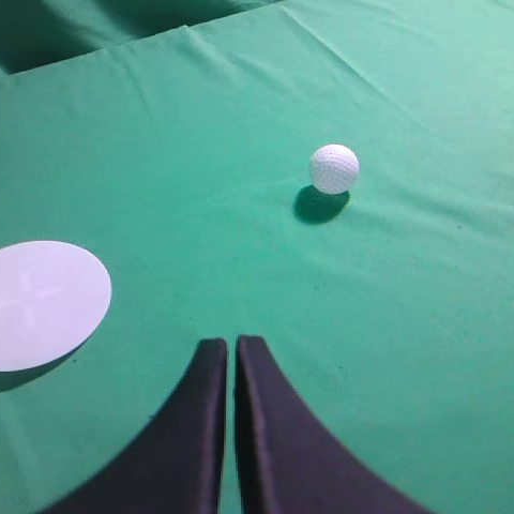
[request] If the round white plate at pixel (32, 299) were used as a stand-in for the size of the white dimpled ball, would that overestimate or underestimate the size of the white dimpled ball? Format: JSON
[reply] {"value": "overestimate"}
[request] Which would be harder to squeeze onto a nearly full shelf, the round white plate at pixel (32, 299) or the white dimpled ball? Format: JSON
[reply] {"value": "the round white plate"}
